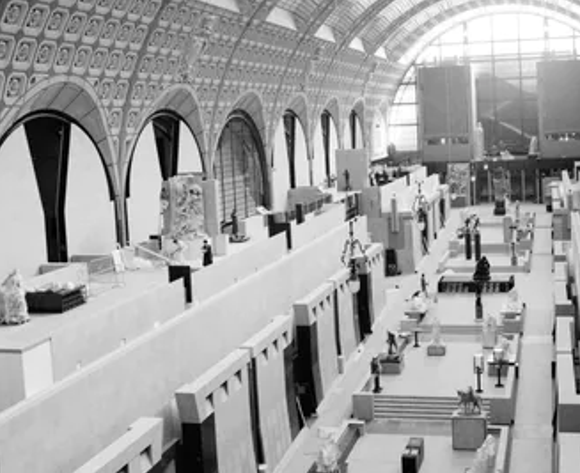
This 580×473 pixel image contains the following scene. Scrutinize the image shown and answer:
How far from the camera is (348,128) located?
7312cm

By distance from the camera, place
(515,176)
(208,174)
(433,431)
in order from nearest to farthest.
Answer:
(433,431), (208,174), (515,176)

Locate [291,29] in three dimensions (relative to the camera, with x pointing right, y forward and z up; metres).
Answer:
(0.10, 49.14, 11.09)

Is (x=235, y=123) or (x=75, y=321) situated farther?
(x=235, y=123)

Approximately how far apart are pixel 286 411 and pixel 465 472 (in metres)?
5.55

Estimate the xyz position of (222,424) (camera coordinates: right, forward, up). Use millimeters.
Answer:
(-1388, 20082, -3935)

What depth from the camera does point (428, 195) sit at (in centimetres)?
5963

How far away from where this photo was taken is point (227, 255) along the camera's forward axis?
28379 mm

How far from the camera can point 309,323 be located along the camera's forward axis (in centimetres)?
2665

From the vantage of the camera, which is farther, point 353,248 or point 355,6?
point 355,6

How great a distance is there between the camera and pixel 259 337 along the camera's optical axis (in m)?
23.2

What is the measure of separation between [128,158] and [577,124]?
113ft

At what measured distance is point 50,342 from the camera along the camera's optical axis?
59.1ft

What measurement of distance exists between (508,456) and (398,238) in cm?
2649

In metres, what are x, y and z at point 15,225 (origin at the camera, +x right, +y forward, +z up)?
(-8.78, 30.69, 0.38)

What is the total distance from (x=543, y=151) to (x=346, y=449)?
41.5 metres

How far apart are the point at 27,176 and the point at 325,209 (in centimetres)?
1455

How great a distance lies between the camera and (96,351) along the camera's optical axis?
20055 mm

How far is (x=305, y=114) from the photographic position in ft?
196

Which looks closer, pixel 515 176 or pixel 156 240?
pixel 156 240

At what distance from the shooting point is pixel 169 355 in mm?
20132

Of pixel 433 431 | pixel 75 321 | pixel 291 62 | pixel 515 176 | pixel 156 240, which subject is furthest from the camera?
pixel 515 176

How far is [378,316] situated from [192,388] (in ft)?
61.7
